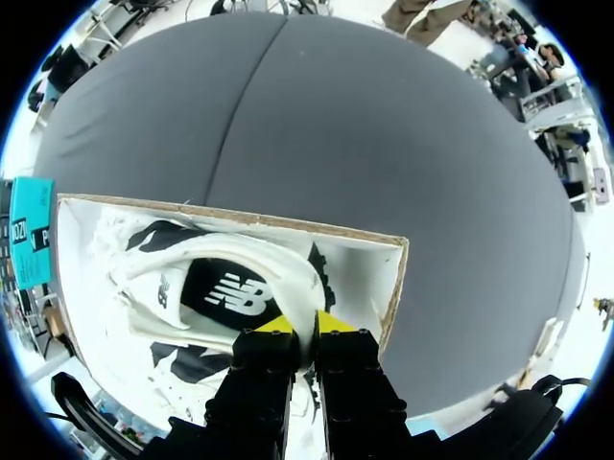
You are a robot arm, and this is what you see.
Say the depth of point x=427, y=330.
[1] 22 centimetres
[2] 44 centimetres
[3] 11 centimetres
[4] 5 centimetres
[1]
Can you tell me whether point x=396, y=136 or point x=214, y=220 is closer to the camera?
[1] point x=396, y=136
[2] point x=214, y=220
[2]
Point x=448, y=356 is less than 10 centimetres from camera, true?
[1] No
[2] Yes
[1]
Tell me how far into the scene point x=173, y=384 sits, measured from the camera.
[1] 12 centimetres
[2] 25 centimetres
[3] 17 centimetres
[1]
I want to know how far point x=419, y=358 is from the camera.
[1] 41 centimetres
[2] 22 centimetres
[2]
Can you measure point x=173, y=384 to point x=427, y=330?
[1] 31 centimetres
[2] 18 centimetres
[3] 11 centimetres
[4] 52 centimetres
[1]
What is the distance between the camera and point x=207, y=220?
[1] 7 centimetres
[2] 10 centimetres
[2]
